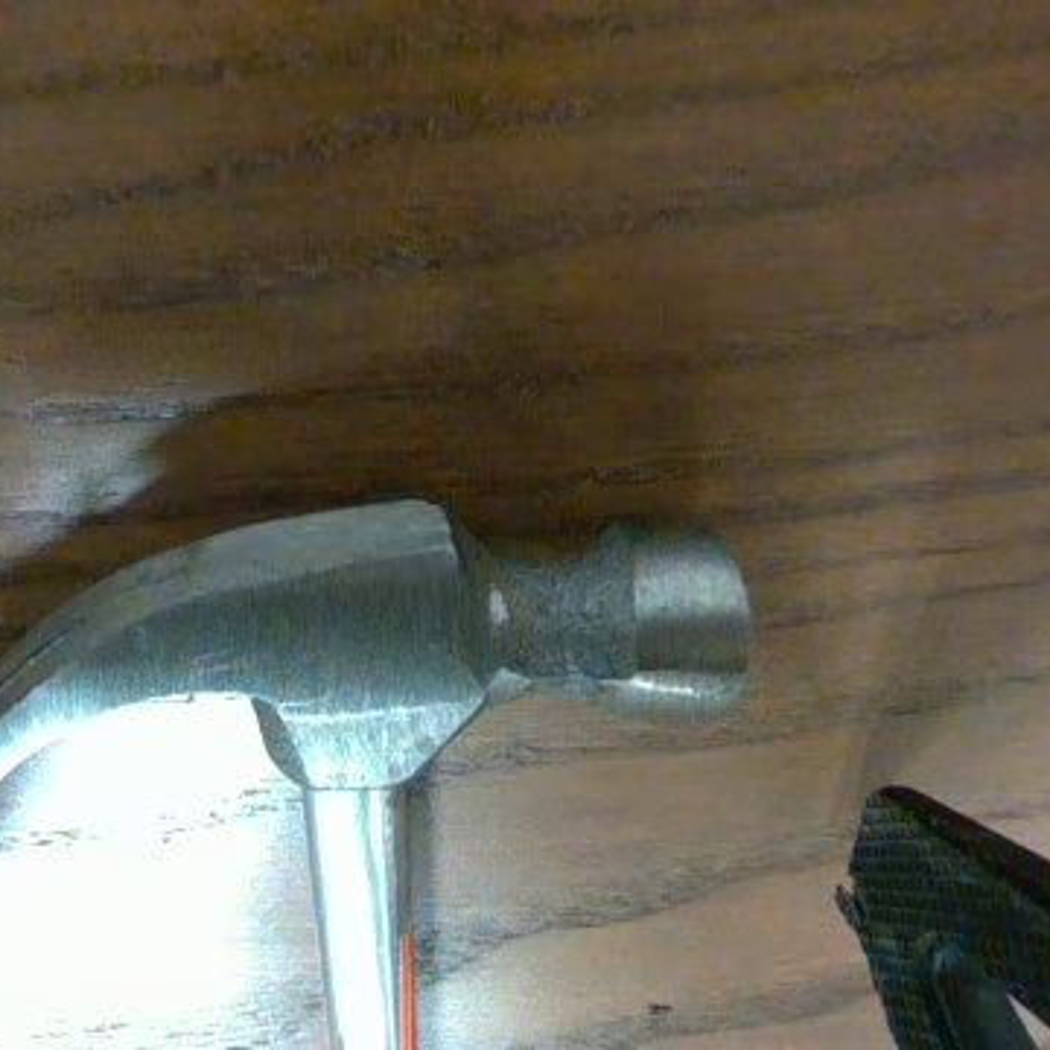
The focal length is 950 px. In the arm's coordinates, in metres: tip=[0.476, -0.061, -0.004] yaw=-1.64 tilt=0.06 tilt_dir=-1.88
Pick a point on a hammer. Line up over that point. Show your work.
Hammer: pixel (345, 616)
Going straight down, the gripper lands at: (389, 868)
Gap right in the image ≈ -0.003 m
Gap up in the image ≈ 0.035 m
Image right, in the arm's axes = (cos(yaw), sin(yaw)) = (cos(-1.64), sin(-1.64)) = (-0.069, -0.998)
Image up, in the arm's axes = (-sin(yaw), cos(yaw)) = (0.998, -0.069)
Move = gap right × image right + gap up × image up = -0.003 × (-0.069, -0.998) + 0.035 × (0.998, -0.069) = (0.035, 0.001) m
Goal = tip + move = (0.476, -0.061) + (0.035, 0.001) = (0.511, -0.060) m
Length of the move = √(0.035² + 0.001²) = 0.035 m
Lined up already (within 0.02 m)? 0.035 ≥ 0.02, so no
